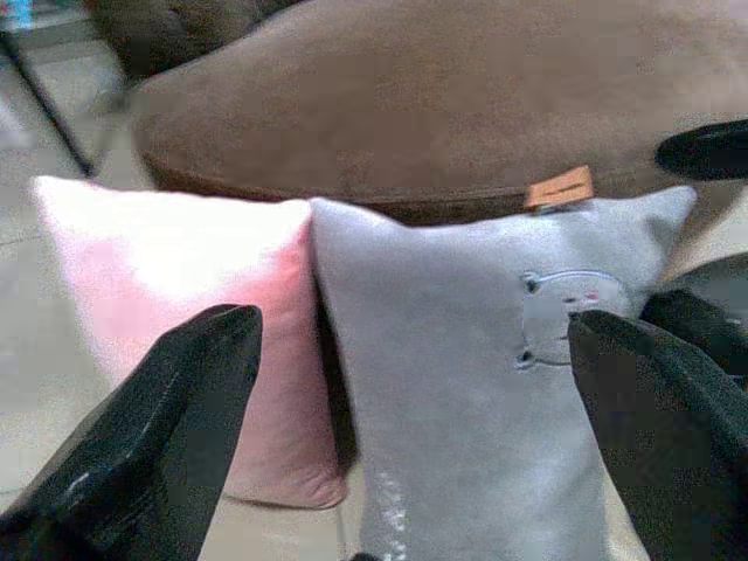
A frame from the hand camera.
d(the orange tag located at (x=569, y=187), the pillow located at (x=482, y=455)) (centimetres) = 21.6
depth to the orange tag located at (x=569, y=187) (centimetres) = 35.7
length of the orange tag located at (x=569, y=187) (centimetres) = 4.8
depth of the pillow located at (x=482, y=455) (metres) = 0.369
